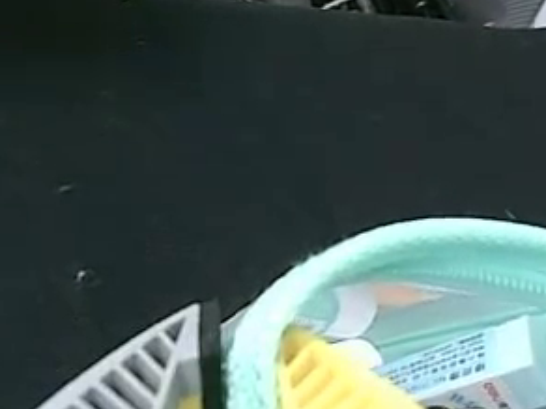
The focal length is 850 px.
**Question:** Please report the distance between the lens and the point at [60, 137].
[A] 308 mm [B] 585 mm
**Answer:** [A] 308 mm

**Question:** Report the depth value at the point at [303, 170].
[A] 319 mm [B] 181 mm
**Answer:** [A] 319 mm

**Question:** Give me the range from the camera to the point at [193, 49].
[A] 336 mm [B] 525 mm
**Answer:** [A] 336 mm

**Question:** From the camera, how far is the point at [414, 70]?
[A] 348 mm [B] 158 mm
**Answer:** [A] 348 mm

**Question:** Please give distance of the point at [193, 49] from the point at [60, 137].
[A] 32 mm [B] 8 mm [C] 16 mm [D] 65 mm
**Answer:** [D] 65 mm

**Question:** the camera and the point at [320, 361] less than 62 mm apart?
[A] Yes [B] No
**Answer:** [B] No

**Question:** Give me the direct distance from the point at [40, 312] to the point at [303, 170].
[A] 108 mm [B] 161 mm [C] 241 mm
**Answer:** [A] 108 mm

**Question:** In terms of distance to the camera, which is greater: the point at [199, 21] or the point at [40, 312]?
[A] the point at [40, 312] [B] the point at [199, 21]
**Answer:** [B] the point at [199, 21]

